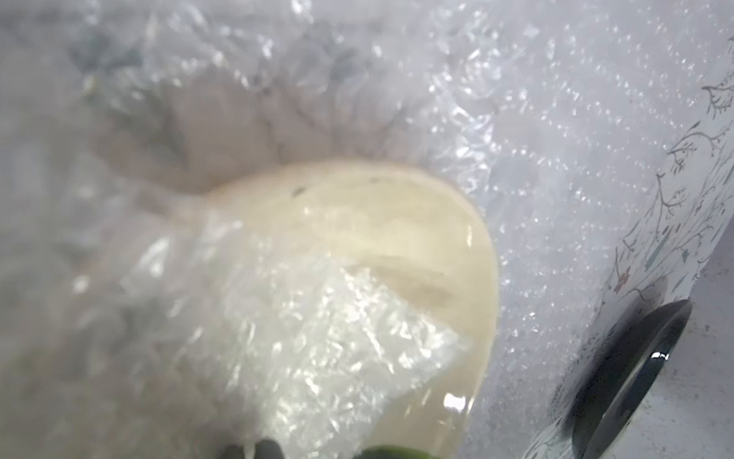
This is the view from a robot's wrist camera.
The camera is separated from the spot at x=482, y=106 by 11.0 centimeters.
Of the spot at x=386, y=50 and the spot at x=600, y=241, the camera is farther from the spot at x=600, y=241.
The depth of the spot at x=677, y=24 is 16.5 centimeters.
